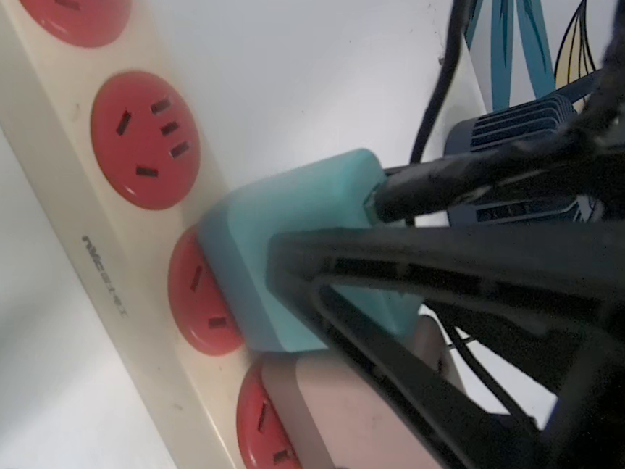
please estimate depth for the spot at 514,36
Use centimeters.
Depth: 49.6 cm.
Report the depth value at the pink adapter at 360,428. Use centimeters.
Maybe 13.5 cm.
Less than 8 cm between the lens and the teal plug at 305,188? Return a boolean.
false
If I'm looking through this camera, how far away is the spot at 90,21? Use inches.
Close to 4.6 in.
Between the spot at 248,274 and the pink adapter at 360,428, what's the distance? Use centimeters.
Close to 4.6 cm.
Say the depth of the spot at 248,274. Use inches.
Around 5.1 in.
